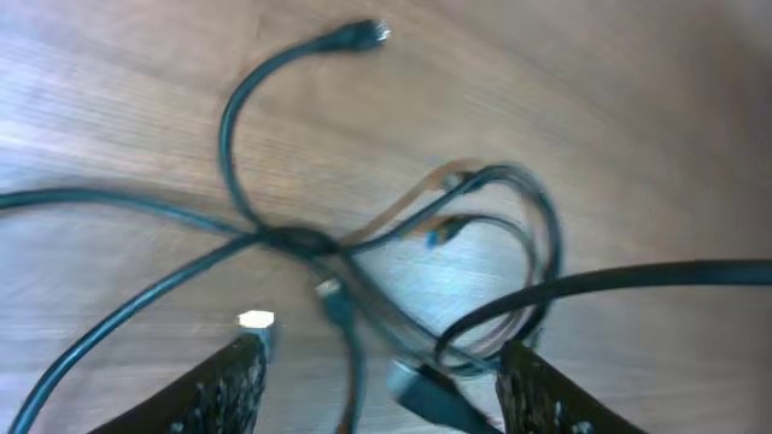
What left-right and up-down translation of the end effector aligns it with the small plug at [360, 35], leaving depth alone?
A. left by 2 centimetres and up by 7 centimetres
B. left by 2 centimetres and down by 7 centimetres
A
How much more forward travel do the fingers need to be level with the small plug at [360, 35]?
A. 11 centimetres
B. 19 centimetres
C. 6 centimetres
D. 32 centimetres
B
